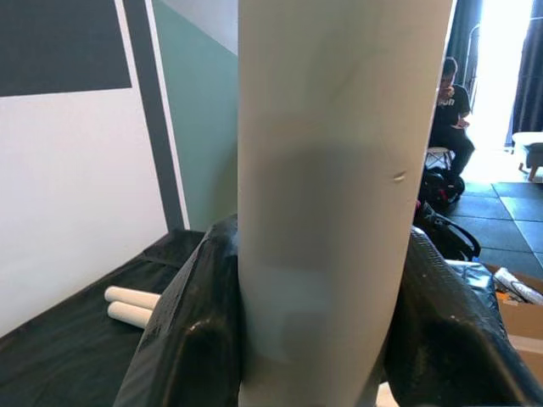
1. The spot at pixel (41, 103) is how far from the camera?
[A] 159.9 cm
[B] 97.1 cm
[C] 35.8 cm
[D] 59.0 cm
[D] 59.0 cm
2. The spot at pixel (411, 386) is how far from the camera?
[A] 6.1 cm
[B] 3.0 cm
[A] 6.1 cm
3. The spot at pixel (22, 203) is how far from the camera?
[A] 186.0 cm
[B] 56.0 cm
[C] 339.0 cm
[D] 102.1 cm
[B] 56.0 cm
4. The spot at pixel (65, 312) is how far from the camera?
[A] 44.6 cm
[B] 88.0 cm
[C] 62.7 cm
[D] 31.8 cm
[C] 62.7 cm
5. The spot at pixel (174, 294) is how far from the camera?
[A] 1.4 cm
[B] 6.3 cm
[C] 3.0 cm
[B] 6.3 cm
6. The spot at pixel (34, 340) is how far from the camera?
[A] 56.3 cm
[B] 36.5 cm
[A] 56.3 cm
